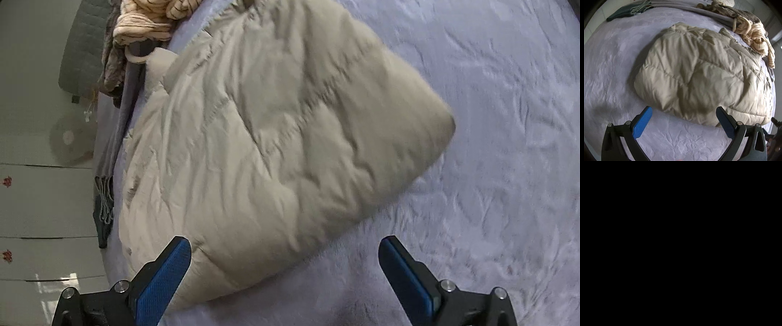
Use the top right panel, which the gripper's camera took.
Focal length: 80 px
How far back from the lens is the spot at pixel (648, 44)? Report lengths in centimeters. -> The camera is 18.3 centimeters from the spot at pixel (648, 44).
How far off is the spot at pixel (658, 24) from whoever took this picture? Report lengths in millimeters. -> 217 millimeters, roughly.
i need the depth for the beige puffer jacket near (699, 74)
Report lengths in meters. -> I'd say 0.143 meters.
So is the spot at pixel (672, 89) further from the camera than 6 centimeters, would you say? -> yes
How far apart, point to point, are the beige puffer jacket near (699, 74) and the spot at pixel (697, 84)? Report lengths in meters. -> Estimated: 0.020 meters.
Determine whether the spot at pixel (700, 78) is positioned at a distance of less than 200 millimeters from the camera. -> yes
